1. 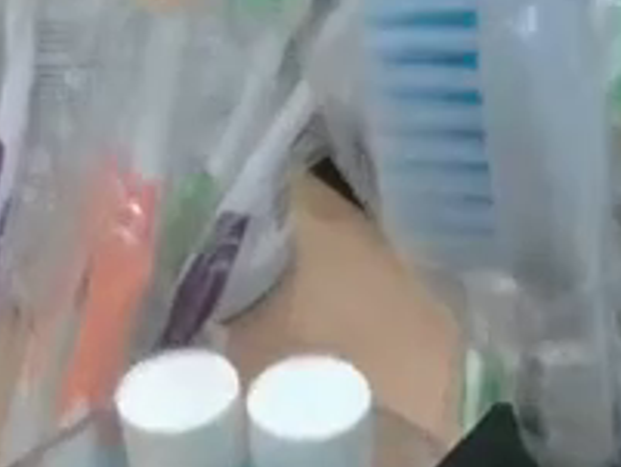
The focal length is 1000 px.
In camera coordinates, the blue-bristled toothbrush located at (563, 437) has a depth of 88 millimeters.
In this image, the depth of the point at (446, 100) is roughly 88 millimeters.
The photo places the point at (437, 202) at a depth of 90 millimeters.
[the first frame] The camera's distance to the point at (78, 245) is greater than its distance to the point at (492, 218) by 125 millimeters.
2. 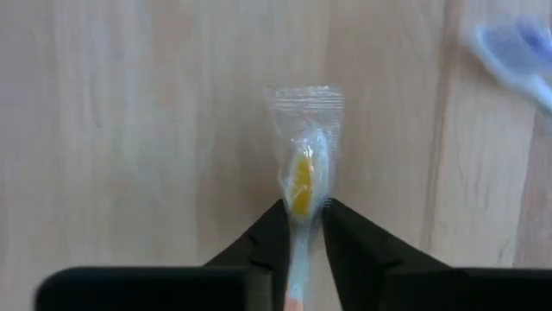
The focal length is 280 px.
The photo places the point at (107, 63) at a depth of 93 millimeters.
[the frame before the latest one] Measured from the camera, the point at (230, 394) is 185 millimeters away.
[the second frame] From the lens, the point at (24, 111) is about 91 millimeters away.
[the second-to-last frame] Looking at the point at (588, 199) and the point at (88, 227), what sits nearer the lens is the point at (588, 199).
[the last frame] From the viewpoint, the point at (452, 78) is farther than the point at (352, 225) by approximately 29 millimeters.
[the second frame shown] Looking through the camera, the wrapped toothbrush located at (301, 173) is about 94 millimeters away.
